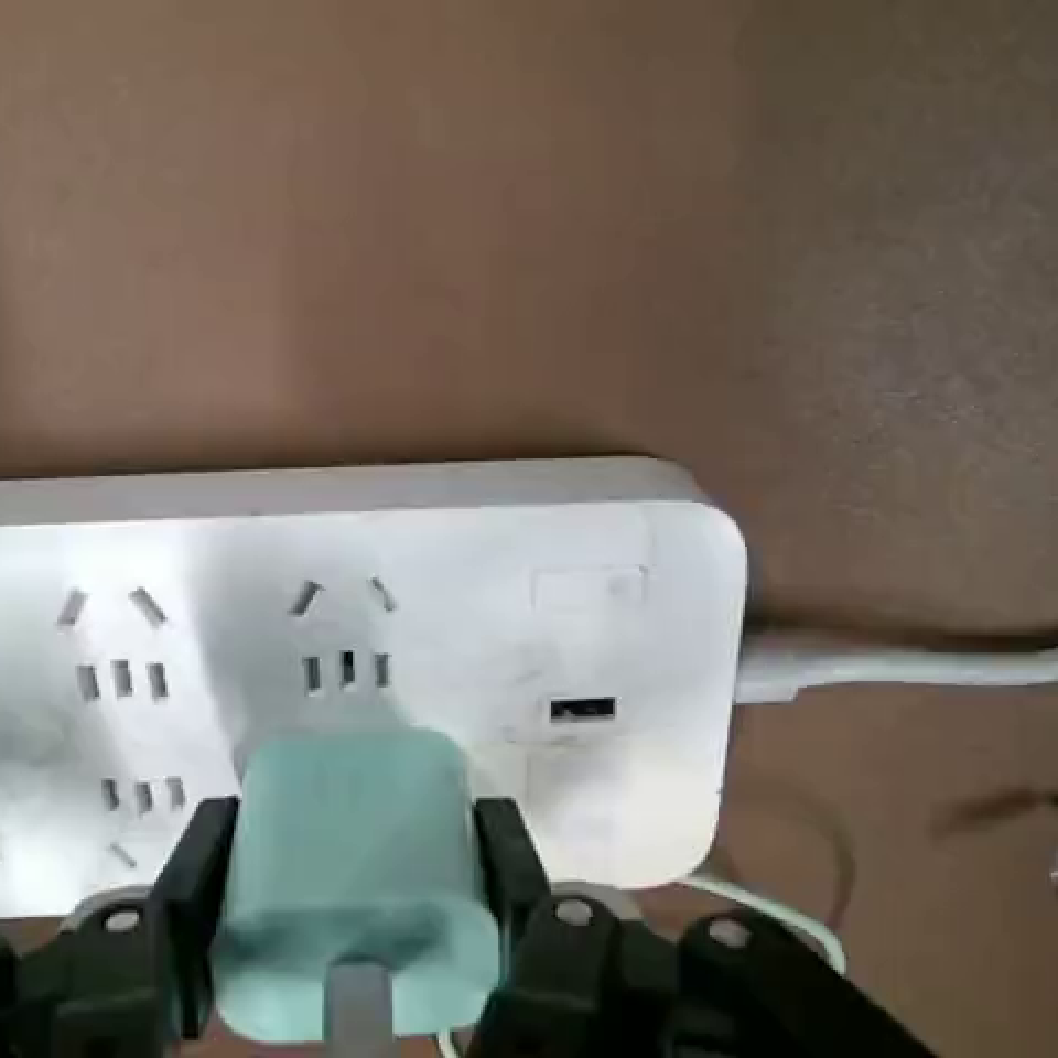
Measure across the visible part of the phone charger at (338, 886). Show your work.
True size ≈ 3.8 cm
Opposite edges: (224, 891), (480, 881)
Size in pixels = √((480 - 224)² + (891 - 881)²) = 256 px
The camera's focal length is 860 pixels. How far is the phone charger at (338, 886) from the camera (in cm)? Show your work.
Depth = focal length × true size / size in pixels = 860 × 3.8 / 256 = 12.8 cm
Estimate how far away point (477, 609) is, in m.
0.152
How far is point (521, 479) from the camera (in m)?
0.157
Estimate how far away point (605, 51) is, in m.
0.146
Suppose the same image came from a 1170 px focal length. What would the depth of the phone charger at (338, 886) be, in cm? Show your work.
Depth = focal length × true size / size in pixels = 1170 × 3.8 / 256 = 17.4 cm
